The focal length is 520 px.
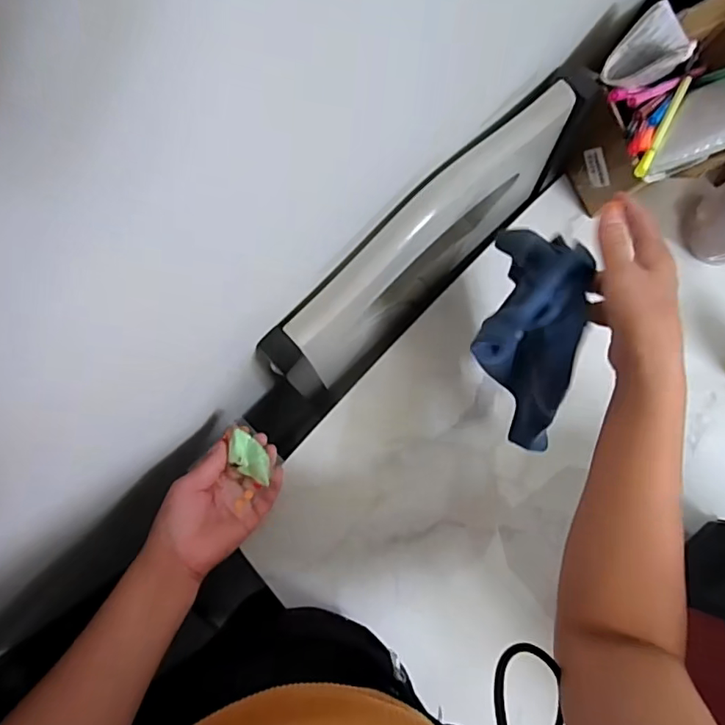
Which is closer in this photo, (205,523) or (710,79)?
(205,523)

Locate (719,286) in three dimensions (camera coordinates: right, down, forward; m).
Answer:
(0.451, -0.095, 0.640)

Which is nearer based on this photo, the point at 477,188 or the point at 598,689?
the point at 598,689

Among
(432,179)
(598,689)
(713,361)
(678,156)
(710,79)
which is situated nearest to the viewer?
(598,689)

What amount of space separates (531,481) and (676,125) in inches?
15.02

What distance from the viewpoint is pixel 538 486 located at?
0.564m

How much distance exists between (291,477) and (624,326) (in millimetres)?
356

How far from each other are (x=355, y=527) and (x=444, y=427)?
14.4cm

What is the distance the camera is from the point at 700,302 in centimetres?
65.0

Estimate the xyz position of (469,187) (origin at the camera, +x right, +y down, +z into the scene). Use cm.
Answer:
(9.2, -14.8, 44.9)

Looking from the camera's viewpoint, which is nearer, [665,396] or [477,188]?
[665,396]

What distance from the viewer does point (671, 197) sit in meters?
0.623

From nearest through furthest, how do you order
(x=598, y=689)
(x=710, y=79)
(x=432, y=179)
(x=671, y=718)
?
(x=671, y=718), (x=598, y=689), (x=432, y=179), (x=710, y=79)

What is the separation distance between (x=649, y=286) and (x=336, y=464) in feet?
1.135

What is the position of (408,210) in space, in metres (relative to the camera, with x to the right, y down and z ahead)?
(0.039, -0.122, 0.428)

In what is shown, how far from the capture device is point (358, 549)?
545mm

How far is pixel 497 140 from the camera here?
440 mm

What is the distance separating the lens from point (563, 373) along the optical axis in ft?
1.353

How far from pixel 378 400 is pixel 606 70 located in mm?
371

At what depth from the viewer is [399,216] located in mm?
428

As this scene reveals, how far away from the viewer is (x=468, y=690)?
0.465 metres

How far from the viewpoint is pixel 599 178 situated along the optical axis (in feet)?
1.835

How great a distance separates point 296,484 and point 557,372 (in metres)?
0.292
